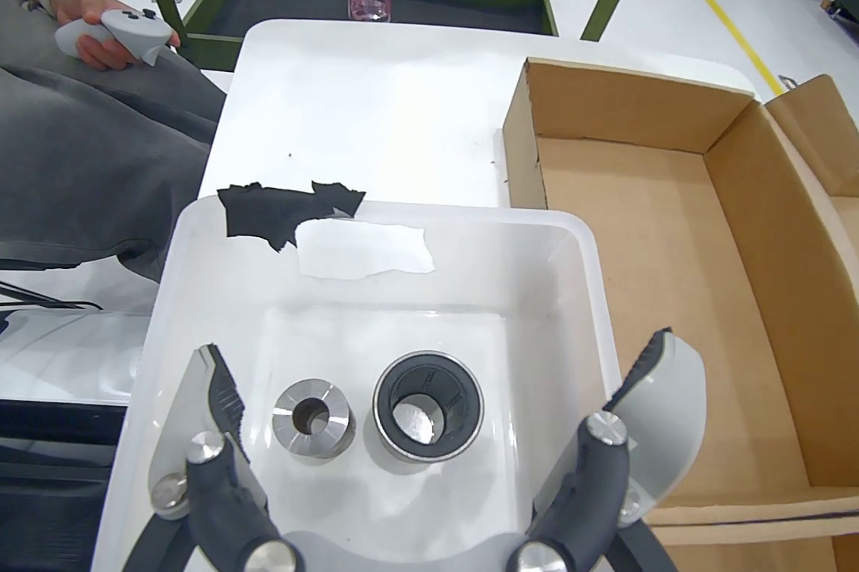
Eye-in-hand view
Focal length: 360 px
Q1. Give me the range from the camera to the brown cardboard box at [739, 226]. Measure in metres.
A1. approximately 0.303 metres

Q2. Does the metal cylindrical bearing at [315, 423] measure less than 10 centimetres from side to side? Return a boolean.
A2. true

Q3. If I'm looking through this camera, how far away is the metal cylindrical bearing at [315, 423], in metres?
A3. approximately 0.189 metres

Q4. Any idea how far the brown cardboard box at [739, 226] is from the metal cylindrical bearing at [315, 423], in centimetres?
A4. approximately 38.2 centimetres

